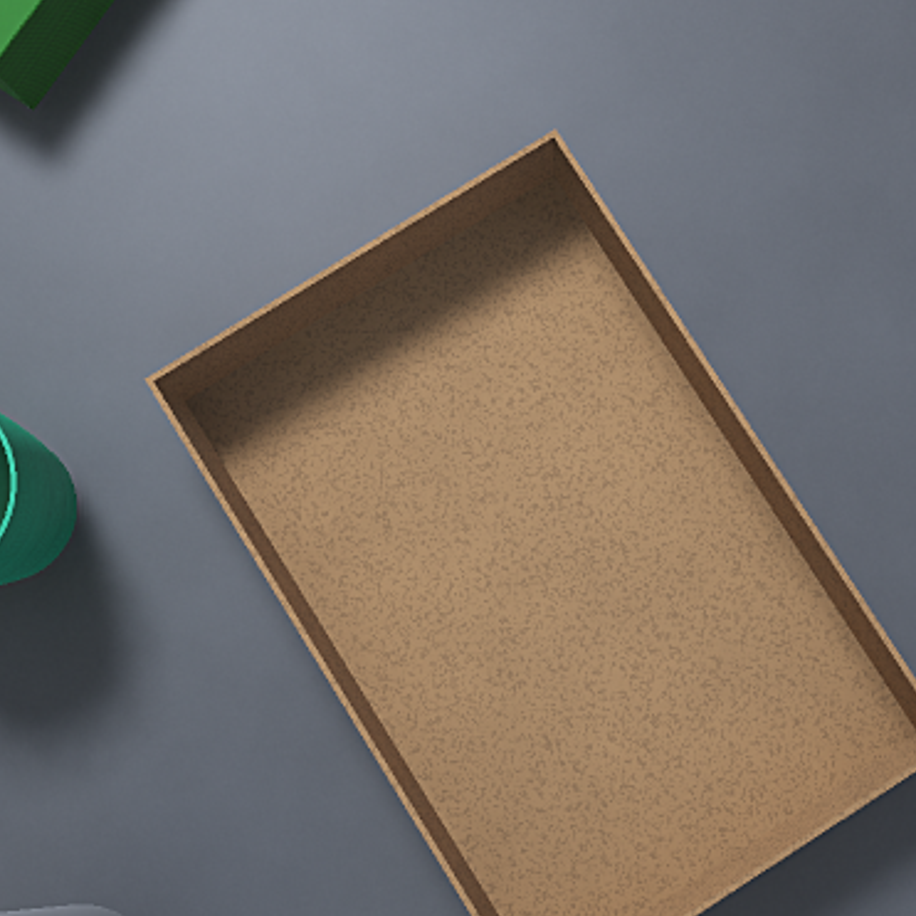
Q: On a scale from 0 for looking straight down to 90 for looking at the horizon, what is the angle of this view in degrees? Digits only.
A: 9
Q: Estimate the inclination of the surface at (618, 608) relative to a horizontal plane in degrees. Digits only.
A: 0
